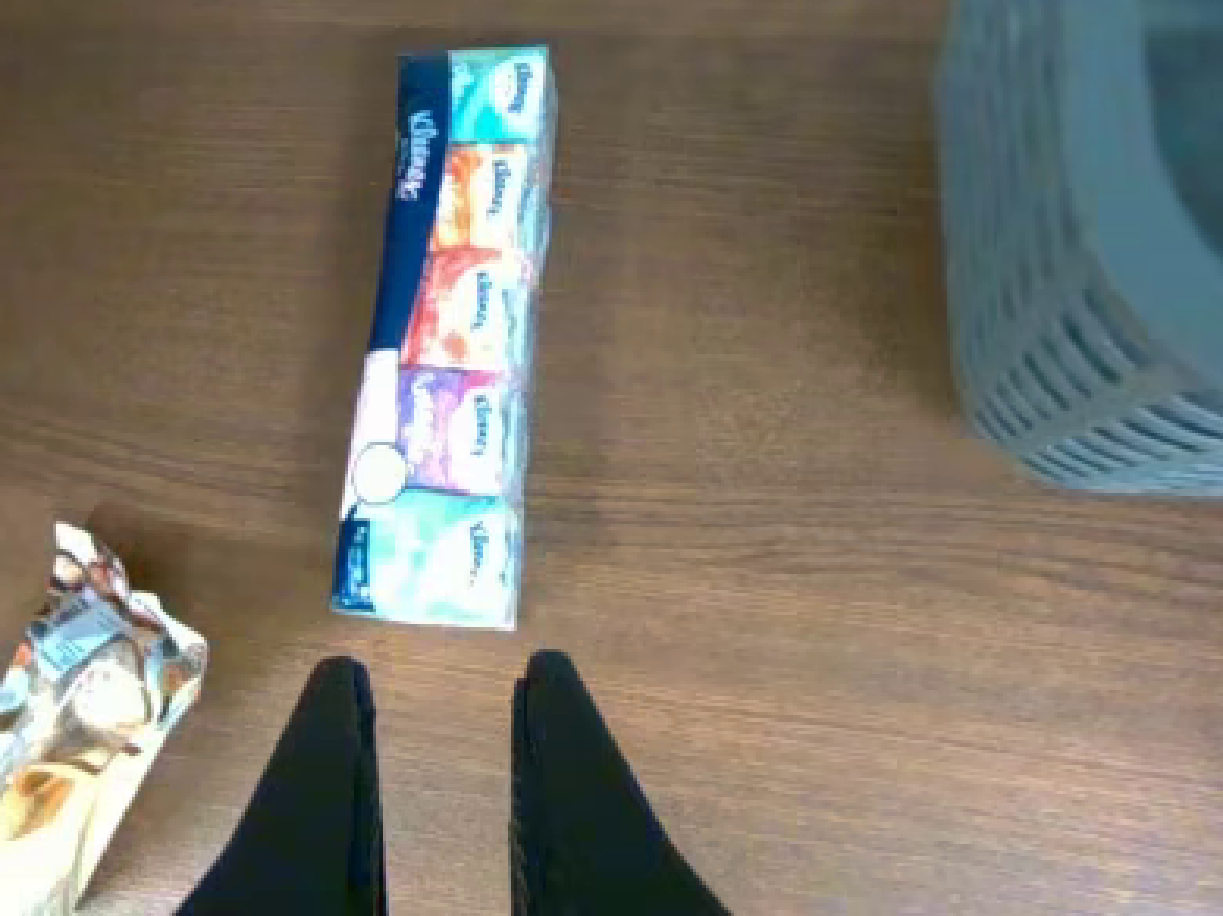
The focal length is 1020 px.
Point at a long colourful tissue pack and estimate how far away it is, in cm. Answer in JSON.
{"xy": [428, 537], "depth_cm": 42.3}
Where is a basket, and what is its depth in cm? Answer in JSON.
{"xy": [1218, 89], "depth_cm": 45.5}
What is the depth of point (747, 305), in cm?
49.3
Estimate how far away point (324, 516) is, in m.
0.496
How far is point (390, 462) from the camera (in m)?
0.435
